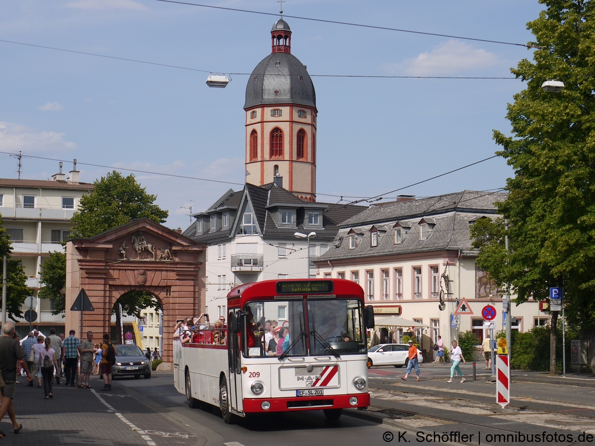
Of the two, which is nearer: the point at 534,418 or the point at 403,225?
the point at 534,418

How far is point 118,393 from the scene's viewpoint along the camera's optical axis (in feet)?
85.6

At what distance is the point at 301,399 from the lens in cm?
1457

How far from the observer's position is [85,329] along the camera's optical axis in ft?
136

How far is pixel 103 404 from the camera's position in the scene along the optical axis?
2067 centimetres

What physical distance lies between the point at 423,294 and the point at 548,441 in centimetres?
4602

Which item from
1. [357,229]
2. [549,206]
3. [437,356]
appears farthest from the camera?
[357,229]

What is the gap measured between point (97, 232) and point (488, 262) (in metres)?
36.0

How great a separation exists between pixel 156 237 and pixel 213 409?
24220 mm

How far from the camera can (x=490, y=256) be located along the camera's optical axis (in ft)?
117

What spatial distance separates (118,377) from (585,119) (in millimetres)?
22087

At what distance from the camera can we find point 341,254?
2692 inches

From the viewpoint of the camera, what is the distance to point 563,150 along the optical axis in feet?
99.5

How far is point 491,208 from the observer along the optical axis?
58750mm

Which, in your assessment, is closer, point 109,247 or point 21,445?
point 21,445

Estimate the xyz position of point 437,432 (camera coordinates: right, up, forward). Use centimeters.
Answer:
(222, -332, 1348)

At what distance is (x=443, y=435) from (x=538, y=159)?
66.0 feet

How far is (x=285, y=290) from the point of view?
15.0 meters

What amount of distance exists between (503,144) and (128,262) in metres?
19.0

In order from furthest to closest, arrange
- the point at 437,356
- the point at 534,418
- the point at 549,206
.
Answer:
the point at 437,356
the point at 549,206
the point at 534,418

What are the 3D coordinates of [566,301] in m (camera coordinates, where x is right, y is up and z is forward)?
(11.10, -3.22, 35.03)

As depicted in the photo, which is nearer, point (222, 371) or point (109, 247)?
point (222, 371)

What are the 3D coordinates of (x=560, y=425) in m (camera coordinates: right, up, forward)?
(4.41, -3.41, 14.27)
